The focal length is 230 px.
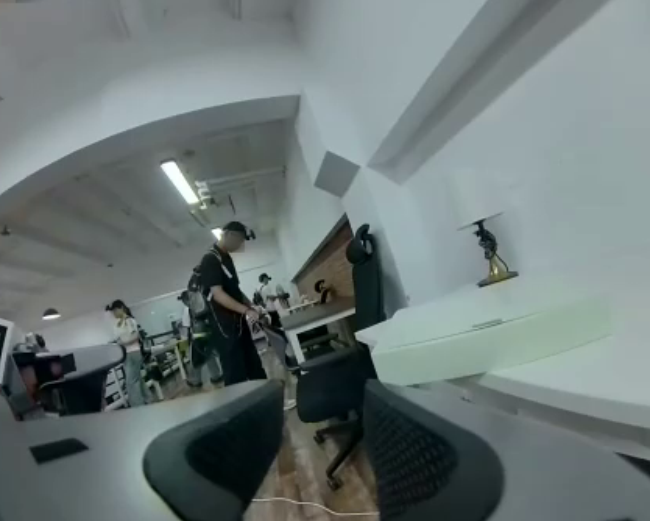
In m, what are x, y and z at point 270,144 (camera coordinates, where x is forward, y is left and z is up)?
(3.117, 0.775, 1.658)

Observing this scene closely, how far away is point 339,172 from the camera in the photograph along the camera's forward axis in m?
1.34

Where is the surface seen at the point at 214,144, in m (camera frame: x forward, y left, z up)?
(2.745, 1.446, 1.529)

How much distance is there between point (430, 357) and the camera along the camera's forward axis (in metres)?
0.27

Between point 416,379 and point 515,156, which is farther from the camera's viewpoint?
point 515,156

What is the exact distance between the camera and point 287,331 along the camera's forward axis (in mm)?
1589

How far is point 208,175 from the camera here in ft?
10.97

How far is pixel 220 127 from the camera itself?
1412 millimetres

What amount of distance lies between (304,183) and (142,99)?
173.8 cm

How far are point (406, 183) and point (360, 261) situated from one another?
48.6 centimetres

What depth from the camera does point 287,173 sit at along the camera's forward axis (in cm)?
326.8

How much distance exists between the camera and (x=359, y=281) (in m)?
1.32

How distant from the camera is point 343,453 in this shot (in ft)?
3.00

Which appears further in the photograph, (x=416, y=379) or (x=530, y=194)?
(x=530, y=194)

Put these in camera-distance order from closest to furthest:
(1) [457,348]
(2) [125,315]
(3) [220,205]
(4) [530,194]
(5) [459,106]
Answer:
1. (1) [457,348]
2. (4) [530,194]
3. (5) [459,106]
4. (2) [125,315]
5. (3) [220,205]

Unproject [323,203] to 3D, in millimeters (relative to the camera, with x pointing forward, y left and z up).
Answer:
(2166, 15, 534)

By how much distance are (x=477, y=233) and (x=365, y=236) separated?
1.929 ft

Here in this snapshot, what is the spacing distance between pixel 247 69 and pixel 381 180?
1.19 m

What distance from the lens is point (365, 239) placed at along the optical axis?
1183 mm

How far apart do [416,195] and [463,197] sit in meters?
0.48

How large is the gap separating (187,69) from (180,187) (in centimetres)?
211.6

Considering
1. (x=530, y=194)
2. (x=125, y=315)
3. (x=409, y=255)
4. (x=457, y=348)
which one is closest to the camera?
(x=457, y=348)

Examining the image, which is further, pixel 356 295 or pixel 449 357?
pixel 356 295
